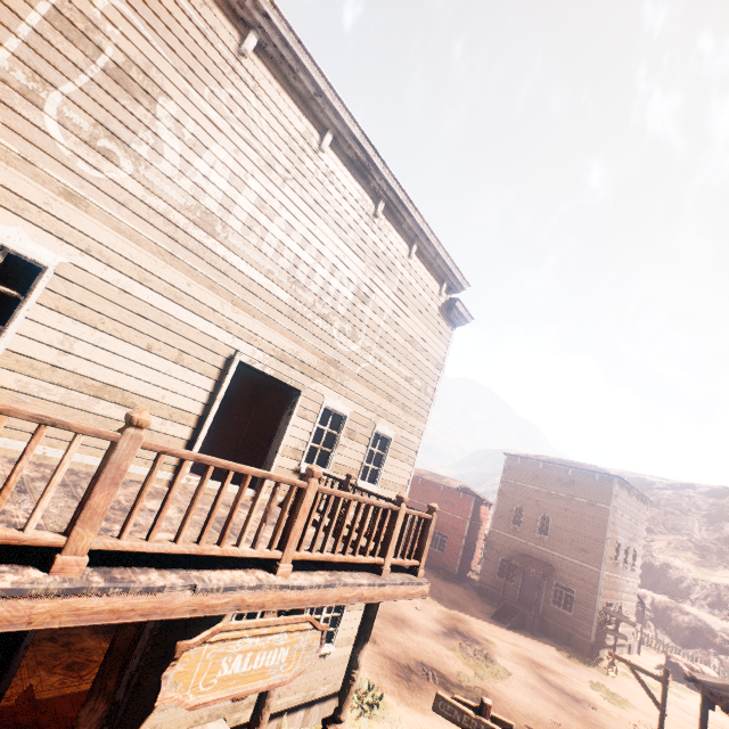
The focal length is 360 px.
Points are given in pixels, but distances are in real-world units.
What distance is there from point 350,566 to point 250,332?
4.25 meters

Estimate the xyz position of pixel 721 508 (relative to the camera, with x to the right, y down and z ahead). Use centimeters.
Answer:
(4978, 2009, 5081)

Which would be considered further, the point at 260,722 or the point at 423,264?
the point at 423,264

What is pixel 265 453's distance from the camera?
7.79 meters

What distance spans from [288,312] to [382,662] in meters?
13.4

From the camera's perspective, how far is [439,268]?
11.2 meters

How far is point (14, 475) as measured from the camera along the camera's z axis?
7.21 ft

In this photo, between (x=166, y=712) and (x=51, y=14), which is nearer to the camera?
(x=51, y=14)

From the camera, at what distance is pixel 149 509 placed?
14.3ft

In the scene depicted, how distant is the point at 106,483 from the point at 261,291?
4.85m

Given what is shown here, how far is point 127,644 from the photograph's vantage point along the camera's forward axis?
3068 mm

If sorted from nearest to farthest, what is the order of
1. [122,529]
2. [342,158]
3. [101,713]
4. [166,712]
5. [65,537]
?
1. [65,537]
2. [122,529]
3. [101,713]
4. [166,712]
5. [342,158]

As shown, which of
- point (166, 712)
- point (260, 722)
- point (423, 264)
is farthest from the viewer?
point (423, 264)

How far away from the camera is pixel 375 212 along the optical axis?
8961 millimetres

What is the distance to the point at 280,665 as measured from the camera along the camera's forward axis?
143 inches

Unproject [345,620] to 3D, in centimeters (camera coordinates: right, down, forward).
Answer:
(-48, 651, 928)

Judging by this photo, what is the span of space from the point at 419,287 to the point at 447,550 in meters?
27.0

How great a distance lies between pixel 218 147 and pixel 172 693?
7.02m

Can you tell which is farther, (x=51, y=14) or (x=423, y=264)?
(x=423, y=264)

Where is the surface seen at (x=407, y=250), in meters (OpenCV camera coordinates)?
(1.18, -3.17, 10.09)

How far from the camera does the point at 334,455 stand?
27.9ft

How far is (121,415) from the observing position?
5.29 metres

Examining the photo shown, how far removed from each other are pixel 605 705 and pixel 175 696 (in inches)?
871
